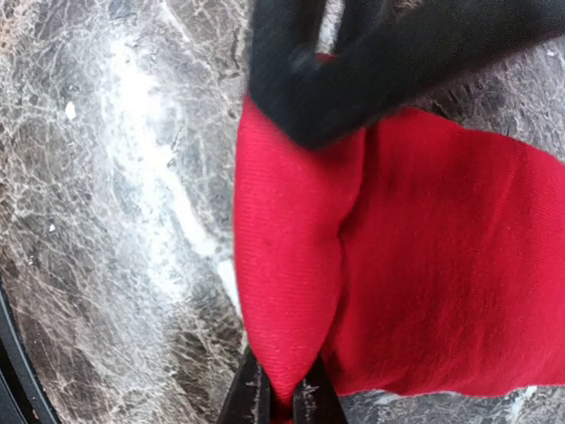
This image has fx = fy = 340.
remaining end effector advance to the red sock at pixel (428,251) - 1.8 cm.
required lateral move for the red sock at pixel (428,251) - Right.
